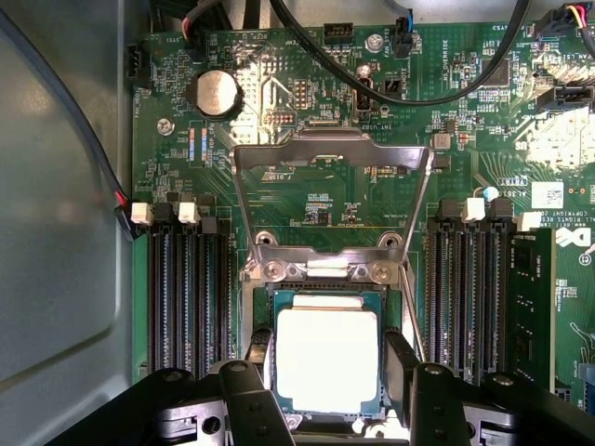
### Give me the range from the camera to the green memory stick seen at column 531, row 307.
137 mm

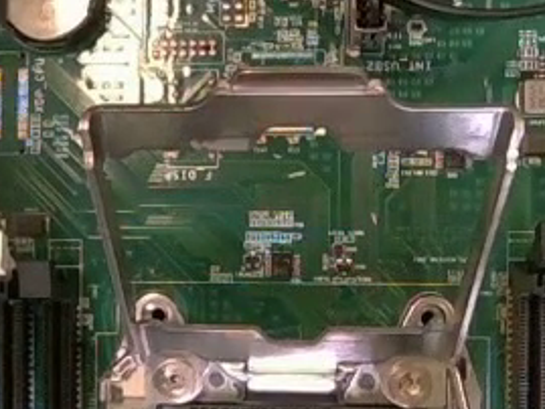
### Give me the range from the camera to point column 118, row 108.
112 mm

